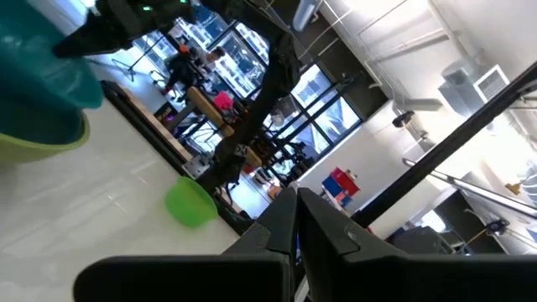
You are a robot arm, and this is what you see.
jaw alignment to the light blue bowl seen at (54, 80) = Left: 29.2 cm; up: 2.4 cm
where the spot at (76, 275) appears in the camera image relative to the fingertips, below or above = Below
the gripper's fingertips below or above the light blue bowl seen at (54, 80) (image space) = Below
